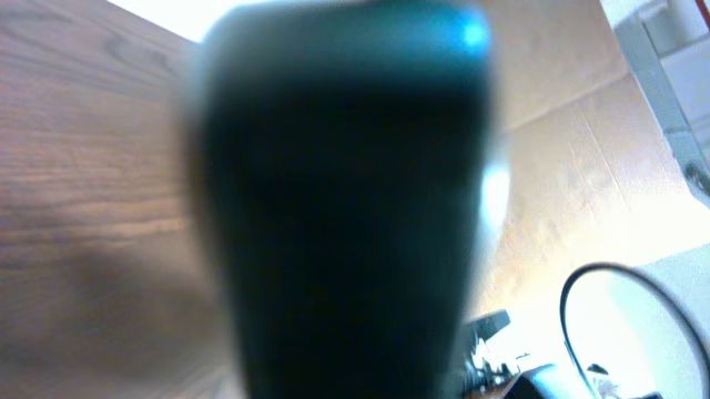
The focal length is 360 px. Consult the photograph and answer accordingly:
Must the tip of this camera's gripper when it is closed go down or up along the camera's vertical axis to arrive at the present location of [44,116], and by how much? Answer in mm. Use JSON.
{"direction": "up", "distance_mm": 115}

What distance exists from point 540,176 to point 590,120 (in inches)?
6.45

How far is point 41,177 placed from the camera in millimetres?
324

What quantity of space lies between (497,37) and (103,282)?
2.953 feet

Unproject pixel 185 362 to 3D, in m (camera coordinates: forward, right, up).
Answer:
(0.382, -0.184, -0.174)

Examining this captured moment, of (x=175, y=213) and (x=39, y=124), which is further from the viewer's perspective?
(x=175, y=213)

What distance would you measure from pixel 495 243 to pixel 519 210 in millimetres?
102

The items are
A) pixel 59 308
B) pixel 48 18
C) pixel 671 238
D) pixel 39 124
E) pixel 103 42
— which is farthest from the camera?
pixel 671 238

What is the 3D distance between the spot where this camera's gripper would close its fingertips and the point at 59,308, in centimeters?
32.1

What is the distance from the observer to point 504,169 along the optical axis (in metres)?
0.880

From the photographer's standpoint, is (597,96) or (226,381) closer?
(226,381)

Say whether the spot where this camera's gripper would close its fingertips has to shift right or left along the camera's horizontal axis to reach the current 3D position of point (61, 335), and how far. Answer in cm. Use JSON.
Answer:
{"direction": "left", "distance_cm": 23.8}

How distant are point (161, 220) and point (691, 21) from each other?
11.302 ft

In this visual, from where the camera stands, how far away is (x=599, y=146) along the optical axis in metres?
0.817

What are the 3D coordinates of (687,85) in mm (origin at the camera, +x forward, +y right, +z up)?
(2606, 2404, 832)

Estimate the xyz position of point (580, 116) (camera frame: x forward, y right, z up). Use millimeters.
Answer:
(822, 512, 191)

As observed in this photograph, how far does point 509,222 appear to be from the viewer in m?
0.889

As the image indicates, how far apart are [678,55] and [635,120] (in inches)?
102.74

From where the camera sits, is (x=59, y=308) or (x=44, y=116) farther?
(x=44, y=116)

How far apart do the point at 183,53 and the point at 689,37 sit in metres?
3.317

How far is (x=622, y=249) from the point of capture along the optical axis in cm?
82.0

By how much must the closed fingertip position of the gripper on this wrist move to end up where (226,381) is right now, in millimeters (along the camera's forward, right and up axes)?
(326, -153, -181)

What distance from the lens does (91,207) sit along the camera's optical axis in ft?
1.165

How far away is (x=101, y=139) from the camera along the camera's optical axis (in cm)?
40.0

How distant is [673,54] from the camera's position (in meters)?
2.598

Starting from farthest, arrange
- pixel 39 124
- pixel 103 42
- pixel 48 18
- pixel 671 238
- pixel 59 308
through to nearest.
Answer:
pixel 671 238, pixel 103 42, pixel 48 18, pixel 39 124, pixel 59 308

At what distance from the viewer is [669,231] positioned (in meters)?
0.793
